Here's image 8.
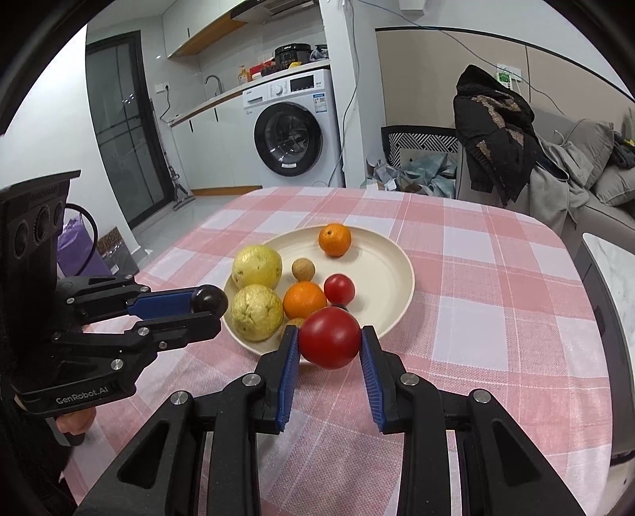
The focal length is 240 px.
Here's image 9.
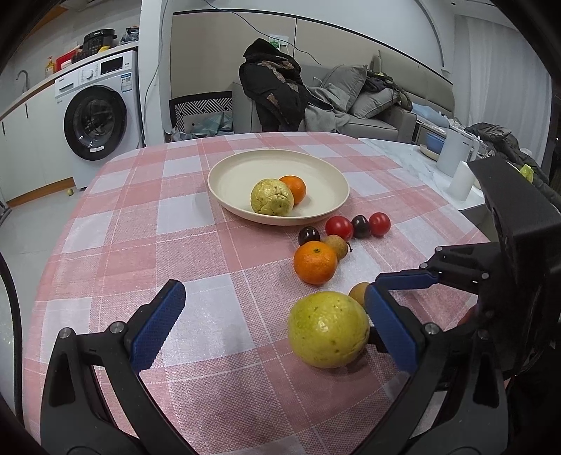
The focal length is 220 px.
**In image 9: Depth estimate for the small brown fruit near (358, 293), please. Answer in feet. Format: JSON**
{"value_ft": 0.6}

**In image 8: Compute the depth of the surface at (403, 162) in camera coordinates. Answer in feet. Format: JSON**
{"value_ft": 5.2}

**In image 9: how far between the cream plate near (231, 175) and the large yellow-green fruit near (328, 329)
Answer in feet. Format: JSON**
{"value_ft": 1.0}

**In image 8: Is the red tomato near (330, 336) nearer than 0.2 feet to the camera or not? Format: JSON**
{"value": false}

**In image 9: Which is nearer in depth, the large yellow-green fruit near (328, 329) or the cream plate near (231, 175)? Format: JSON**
{"value": "large yellow-green fruit"}

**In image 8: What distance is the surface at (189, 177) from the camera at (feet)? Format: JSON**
{"value_ft": 6.8}

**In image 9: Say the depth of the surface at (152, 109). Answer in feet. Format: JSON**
{"value_ft": 3.9}

